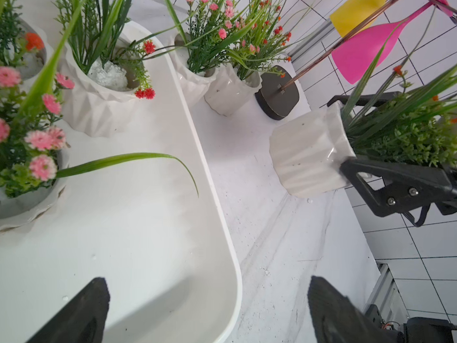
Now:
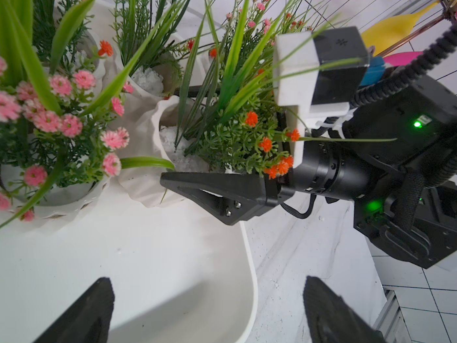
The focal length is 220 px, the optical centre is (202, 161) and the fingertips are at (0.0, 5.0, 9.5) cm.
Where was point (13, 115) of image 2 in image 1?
out of view
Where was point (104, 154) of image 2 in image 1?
[32, 157]
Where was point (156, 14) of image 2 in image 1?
[102, 1]
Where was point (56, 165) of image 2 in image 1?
out of view
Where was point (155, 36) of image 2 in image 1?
[104, 24]
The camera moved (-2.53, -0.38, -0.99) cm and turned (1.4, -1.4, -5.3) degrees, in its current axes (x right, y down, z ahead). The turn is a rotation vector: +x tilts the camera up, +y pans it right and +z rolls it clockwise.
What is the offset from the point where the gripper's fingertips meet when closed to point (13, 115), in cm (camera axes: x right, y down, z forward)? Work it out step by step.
Match in image 1: out of view, so can't triangulate
Estimated depth ≈ 9.5 cm
Right of the camera = (x - centre x) × depth / focal length = (13 - 202) × 9.5 / 220 = -8.2 cm
Down from the camera = (y - centre y) × depth / focal length = (115 - 161) × 9.5 / 220 = -2.0 cm
Offset = (right, down, depth) - fingertips = (-8.2, -2.0, 9.5) - (0.0, 5.0, 9.5) = (-8.2, -7.0, 0.0) cm
Would closing now pinch that exact spot? no
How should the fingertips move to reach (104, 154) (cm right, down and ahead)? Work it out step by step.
Match in image 1: (32, 157)
Lens distortion: small
With the camera's turn undone = (32, 157) rotated by (-1.4, 1.4, 5.3) degrees = (41, 147)
Disparity in x = 41 - 104 = -63 px
Pixels from centre = 41 - 202 = -161 px
Depth = (focal length × move right - pixels from centre × move ahead) / disparity = (220 × (-2.53) - (-161) × (-0.99)) / (-63) = (-556.6 - 159.39) / (-63) = -715.99 / (-63) = 11.4 cm
Right of the camera = (x - centre x) × depth / focal length = (104 - 202) × 11.4 / 220 = -5.1 cm
Down from the camera = (y - centre y) × depth / focal length = (154 - 161) × 11.4 / 220 = -0.4 cm
Offset = (right, down, depth) - fingertips = (-5.1, -0.4, 11.4) - (0.0, 5.0, 9.5) = (-5.1, -5.4, 1.9) cm
Would closing now pinch that exact spot? no
